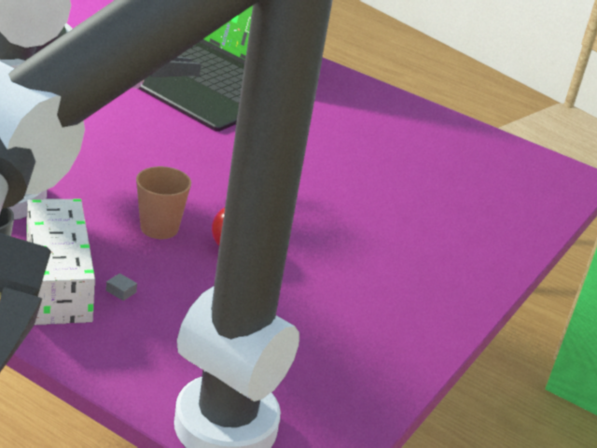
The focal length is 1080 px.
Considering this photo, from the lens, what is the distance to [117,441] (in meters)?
2.328

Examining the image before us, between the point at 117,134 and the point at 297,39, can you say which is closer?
the point at 297,39

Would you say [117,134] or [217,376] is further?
[117,134]

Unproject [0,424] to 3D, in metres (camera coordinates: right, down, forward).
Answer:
(-0.642, 0.431, 2.320)

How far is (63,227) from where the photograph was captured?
1459mm

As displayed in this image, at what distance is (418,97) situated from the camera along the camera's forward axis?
2.118 m

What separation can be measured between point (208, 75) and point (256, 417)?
0.935m

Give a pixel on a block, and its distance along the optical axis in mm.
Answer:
[121,287], 1458 mm

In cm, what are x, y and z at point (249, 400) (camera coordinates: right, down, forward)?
(-5.6, 20.1, 122.8)

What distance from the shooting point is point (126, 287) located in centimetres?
145.8

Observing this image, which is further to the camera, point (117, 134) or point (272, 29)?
point (117, 134)

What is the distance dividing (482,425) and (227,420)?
142.7 centimetres

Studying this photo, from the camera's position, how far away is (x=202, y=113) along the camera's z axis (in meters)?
1.910

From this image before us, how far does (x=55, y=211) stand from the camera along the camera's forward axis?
4.879 ft

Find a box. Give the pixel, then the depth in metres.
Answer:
(65, 260), 1.398 metres

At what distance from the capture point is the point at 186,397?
1.274m

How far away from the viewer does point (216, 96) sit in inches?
77.59

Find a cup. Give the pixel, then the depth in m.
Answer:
(161, 207), 1.552 m

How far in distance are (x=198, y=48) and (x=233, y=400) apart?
1.068 meters

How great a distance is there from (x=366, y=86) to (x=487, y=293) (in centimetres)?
66.0
